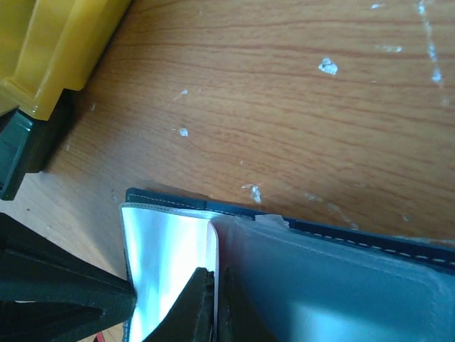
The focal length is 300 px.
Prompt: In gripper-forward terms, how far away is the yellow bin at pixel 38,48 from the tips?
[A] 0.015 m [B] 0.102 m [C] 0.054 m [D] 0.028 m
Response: B

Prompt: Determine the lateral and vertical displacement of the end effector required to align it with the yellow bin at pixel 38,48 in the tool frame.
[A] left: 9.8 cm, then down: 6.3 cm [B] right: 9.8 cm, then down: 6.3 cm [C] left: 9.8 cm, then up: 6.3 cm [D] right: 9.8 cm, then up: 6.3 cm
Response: C

